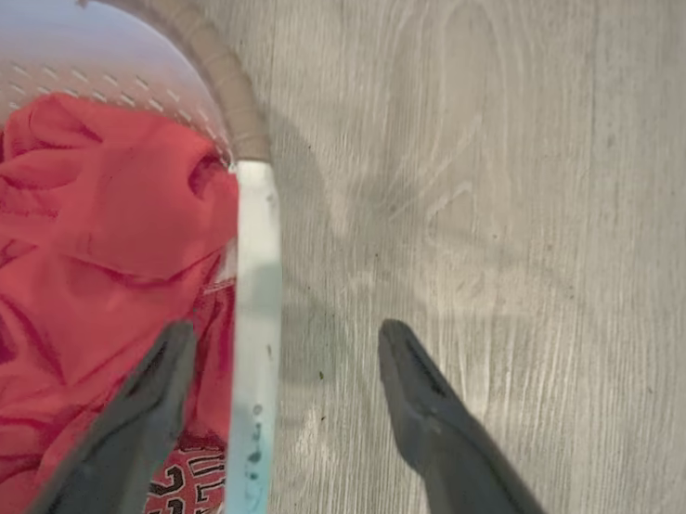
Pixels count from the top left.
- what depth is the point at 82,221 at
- 18.0 centimetres
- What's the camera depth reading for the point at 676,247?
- 28.8 centimetres
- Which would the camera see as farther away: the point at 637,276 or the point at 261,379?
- the point at 637,276
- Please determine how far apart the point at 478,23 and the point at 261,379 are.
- 26.7 centimetres
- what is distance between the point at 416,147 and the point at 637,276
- 14.8 centimetres
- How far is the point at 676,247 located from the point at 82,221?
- 32.0 centimetres
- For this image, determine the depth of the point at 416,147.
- 28.5 centimetres
